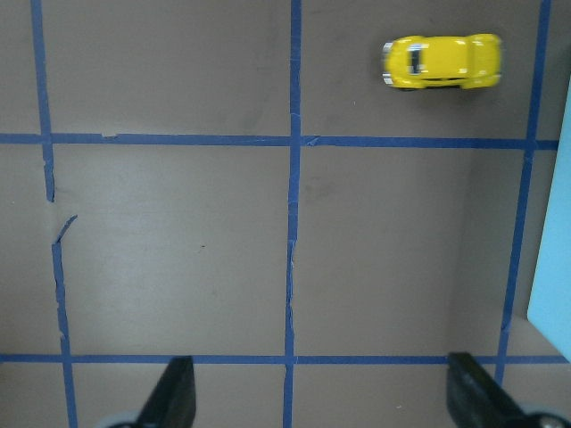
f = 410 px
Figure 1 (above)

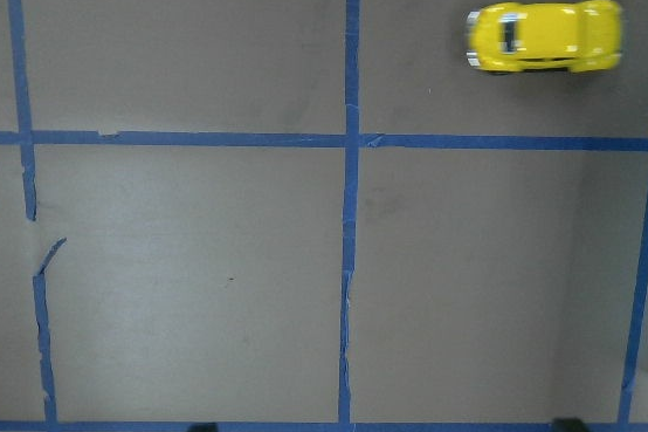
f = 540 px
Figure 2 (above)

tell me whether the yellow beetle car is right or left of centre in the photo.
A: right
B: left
A
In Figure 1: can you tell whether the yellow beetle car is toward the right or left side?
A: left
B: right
B
